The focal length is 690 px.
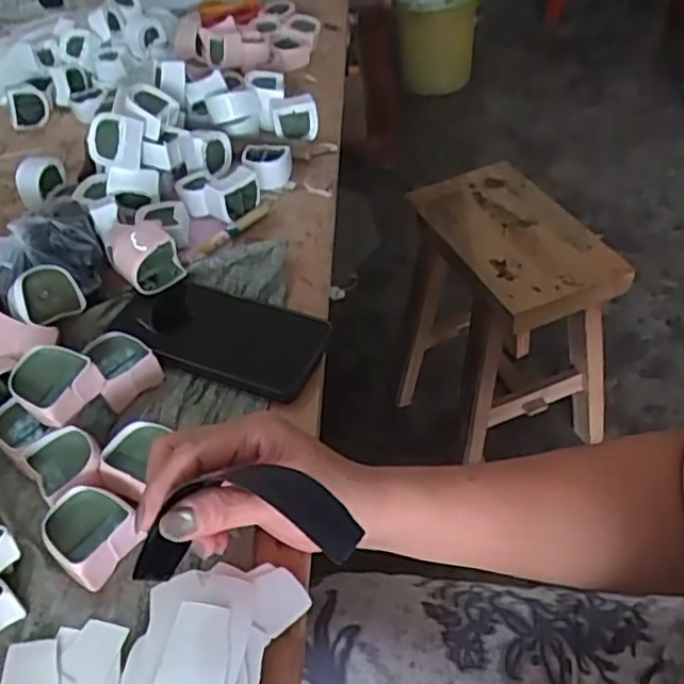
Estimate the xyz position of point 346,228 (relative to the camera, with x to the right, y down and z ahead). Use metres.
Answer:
(0.012, -0.281, 1.715)

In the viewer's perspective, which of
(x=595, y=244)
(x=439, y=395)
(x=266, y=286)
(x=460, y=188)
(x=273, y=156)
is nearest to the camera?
(x=266, y=286)

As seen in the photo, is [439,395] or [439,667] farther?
[439,395]

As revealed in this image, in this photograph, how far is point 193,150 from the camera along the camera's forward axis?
669 millimetres

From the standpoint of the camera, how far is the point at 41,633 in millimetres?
379

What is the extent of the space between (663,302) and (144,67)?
3.711ft

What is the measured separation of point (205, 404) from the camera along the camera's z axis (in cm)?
48.6

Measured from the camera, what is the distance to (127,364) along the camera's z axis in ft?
1.608

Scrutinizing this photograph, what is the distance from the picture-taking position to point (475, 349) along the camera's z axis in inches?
40.34

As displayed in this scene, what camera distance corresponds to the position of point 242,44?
31.59 inches

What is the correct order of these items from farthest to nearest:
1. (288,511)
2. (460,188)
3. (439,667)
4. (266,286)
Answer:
1. (460,188)
2. (266,286)
3. (439,667)
4. (288,511)

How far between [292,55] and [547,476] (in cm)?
65.2

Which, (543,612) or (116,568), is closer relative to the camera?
(116,568)

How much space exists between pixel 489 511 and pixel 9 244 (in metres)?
0.421

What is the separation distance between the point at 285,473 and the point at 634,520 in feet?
0.673

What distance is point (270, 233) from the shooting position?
0.629 metres

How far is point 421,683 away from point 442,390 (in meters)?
0.889

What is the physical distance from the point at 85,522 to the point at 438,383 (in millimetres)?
994

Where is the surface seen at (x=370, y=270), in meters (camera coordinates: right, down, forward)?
(0.065, -0.164, 1.586)

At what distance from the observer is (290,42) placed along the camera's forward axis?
0.880 m

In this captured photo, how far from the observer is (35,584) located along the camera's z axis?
0.397 meters

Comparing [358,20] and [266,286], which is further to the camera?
[358,20]

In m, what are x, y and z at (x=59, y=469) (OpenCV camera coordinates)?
(-0.175, 0.079, 0.428)
